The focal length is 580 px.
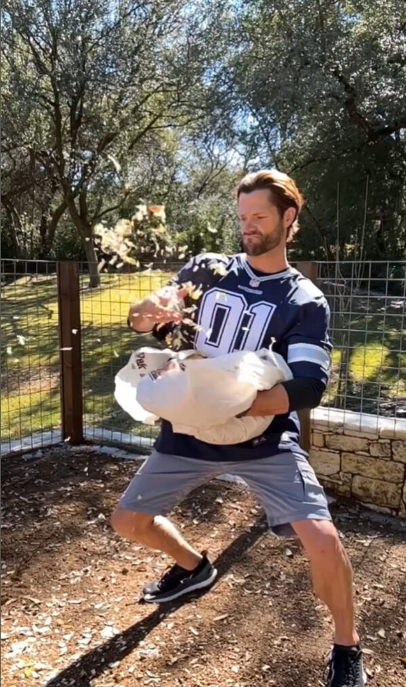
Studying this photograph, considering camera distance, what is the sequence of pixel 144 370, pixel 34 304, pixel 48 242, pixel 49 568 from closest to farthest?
1. pixel 144 370
2. pixel 49 568
3. pixel 34 304
4. pixel 48 242

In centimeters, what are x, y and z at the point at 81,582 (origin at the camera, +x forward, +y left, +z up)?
(251, 53, -104)

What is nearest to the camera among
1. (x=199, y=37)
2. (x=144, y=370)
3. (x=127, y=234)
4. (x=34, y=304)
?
(x=127, y=234)

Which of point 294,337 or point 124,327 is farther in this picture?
point 124,327

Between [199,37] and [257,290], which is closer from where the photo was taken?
[257,290]

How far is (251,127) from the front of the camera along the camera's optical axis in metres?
9.79

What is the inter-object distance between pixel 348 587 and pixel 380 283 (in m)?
3.56

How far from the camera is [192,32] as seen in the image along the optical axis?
35.0 feet

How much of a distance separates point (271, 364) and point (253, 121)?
8.89 metres

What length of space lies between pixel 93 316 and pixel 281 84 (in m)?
4.90

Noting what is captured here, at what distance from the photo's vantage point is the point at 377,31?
8430 millimetres

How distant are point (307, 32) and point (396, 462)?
7530 mm

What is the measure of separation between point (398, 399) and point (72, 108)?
943 cm

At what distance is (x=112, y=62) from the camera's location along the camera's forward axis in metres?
10.5

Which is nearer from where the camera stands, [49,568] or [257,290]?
[257,290]

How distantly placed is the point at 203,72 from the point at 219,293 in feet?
32.9

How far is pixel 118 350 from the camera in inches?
267

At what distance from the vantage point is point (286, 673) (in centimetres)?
195

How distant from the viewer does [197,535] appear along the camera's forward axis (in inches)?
114

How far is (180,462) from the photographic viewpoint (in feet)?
6.38

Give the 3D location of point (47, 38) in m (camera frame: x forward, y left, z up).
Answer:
(10.35, 2.80, 5.47)

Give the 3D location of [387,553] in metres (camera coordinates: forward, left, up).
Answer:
(2.74, -0.88, -1.00)

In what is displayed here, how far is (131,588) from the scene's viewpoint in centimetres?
246
